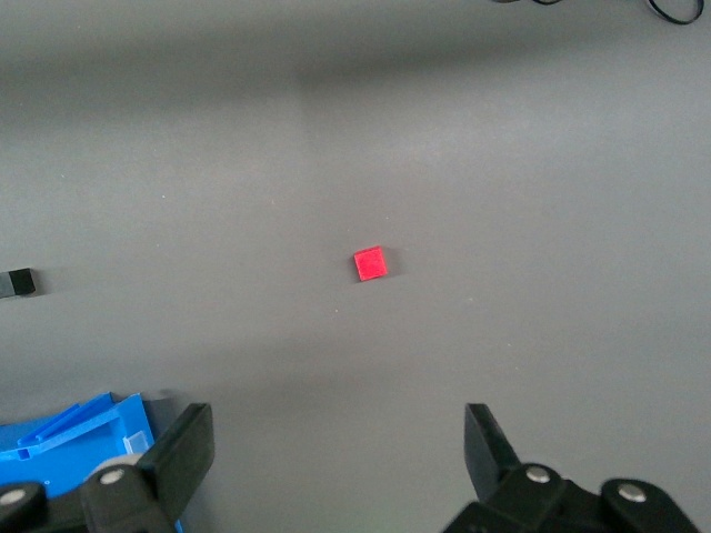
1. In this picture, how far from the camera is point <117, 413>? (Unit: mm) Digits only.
564
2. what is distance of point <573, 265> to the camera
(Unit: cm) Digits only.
59.1
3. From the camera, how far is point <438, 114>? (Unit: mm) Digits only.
572
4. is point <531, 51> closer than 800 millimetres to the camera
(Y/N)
Y
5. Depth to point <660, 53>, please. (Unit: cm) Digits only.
55.0
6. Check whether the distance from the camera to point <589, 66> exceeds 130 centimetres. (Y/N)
N
